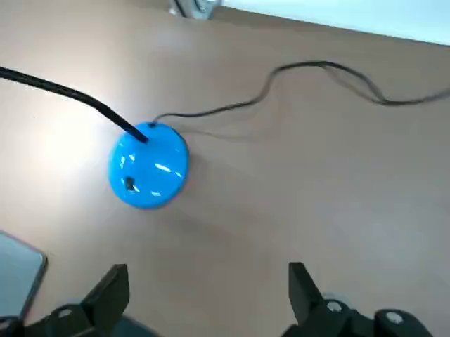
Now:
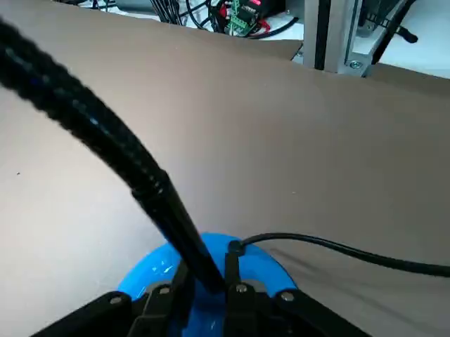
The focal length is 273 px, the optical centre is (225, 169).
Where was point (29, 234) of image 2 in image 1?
[59, 147]
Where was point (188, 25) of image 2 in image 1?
out of view
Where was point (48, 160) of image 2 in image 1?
[49, 106]
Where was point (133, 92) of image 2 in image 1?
[83, 50]
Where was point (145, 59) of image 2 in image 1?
[82, 21]
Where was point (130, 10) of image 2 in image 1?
out of view
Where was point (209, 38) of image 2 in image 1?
out of view
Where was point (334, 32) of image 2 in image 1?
out of view
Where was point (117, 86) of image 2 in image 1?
[71, 46]
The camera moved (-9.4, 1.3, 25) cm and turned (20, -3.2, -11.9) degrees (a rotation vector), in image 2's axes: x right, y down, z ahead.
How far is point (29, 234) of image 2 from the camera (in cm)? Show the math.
Match in image 1: (59, 147)
Lens distortion: small
Without the rotation = (59, 147) rotated by (-20, 3.2, 11.9) degrees = (75, 210)
Disparity in x = 75 − 29 = 46 px
Pixels from centre = 75 − 225 = -150 px
Depth = (focal length × move right − pixels from centre × move ahead) / disparity = (273 × (-9.4) − (-150) × 25) / 46 = (-2566.2 − (-3750)) / 46 = 1183.8 / 46 = 25.7 cm
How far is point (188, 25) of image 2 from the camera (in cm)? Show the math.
Match in image 1: out of view, so can't triangulate
Depth by eye ≈ 43.7 cm
